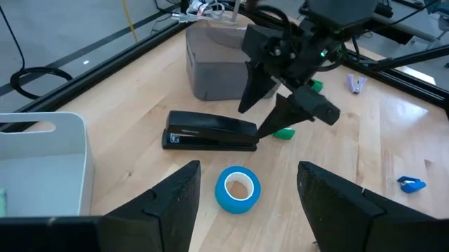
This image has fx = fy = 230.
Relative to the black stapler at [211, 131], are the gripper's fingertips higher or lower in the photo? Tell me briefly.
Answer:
The gripper's fingertips are lower in the photo.
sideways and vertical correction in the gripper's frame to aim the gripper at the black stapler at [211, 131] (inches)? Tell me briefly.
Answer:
Shift 1.3 inches to the left and 2.6 inches down.
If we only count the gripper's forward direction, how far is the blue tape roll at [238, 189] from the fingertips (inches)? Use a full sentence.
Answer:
The fingertips would draw level with the blue tape roll at [238, 189] after a forward move of 7.5 inches.
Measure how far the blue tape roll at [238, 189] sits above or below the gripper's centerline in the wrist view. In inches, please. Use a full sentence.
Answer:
According to the wrist camera, the blue tape roll at [238, 189] sits relative to the claw's center line at 5.7 inches down.
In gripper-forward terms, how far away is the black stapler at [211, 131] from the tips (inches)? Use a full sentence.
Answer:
The forward distance from the fingertips along the tool axis to the black stapler at [211, 131] is 8.9 inches.
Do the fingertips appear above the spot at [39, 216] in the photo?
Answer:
Yes.
